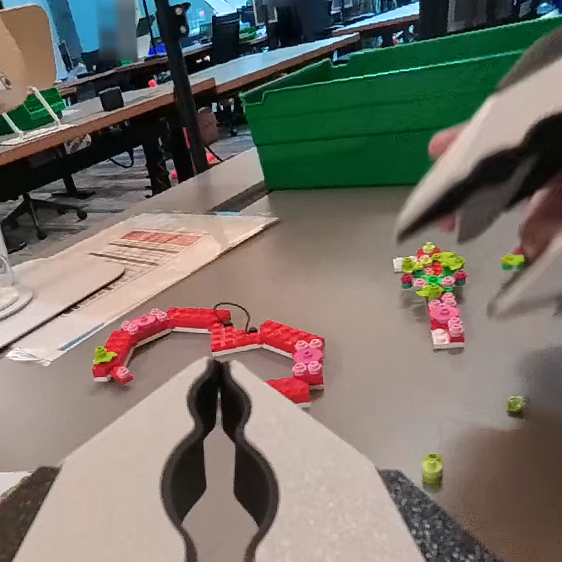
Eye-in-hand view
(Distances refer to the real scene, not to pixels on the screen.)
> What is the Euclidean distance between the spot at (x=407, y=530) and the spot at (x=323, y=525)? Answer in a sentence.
Between the spot at (x=407, y=530) and the spot at (x=323, y=525), the distance is 1.3 centimetres.
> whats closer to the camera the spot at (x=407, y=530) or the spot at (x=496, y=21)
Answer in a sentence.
Depth-wise, of the spot at (x=407, y=530) and the spot at (x=496, y=21), the nearer is the spot at (x=407, y=530).
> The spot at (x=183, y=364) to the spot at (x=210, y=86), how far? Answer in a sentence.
Taking depth into account, the spot at (x=183, y=364) and the spot at (x=210, y=86) are 223.2 centimetres apart.
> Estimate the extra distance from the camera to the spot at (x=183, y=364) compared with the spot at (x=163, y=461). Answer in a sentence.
The depth offset of the spot at (x=183, y=364) relative to the spot at (x=163, y=461) is 26.1 centimetres.
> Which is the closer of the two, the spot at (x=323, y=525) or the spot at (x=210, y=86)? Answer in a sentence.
Comparing how far the spot at (x=323, y=525) and the spot at (x=210, y=86) are from the camera, the nearer is the spot at (x=323, y=525).
